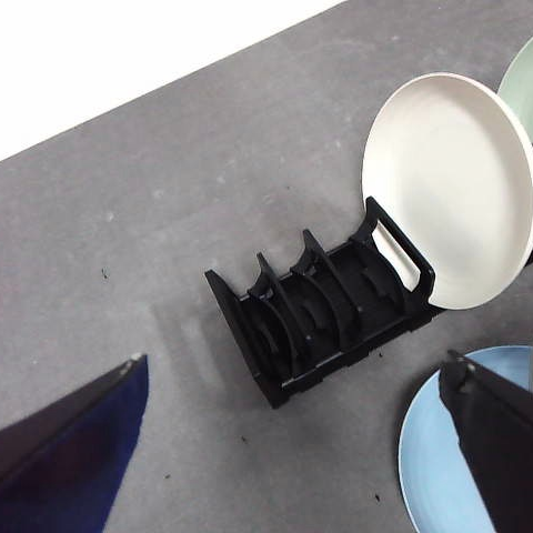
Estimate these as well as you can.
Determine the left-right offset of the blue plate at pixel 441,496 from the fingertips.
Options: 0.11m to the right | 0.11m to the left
0.11m to the right
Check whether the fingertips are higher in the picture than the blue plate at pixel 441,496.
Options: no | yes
yes
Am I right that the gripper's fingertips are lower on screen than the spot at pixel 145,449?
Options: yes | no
no
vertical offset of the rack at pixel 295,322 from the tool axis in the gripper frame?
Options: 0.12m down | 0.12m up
0.12m down
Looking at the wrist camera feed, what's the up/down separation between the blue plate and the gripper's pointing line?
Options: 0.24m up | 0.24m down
0.24m down
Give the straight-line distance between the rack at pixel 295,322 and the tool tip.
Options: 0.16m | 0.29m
0.29m
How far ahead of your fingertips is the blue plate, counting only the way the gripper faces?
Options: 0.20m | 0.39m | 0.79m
0.20m
